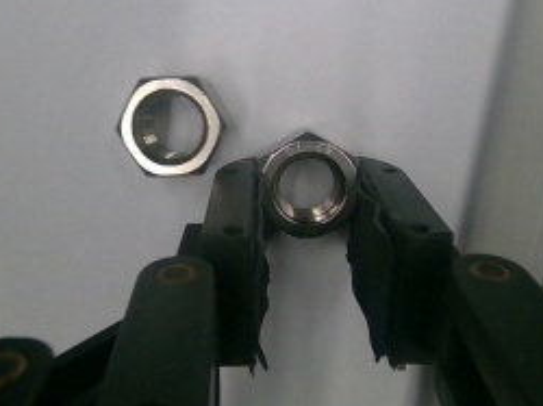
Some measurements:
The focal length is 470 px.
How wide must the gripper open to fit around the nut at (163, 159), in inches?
about 0.9 inches
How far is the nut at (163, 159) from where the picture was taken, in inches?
about 4.1 inches
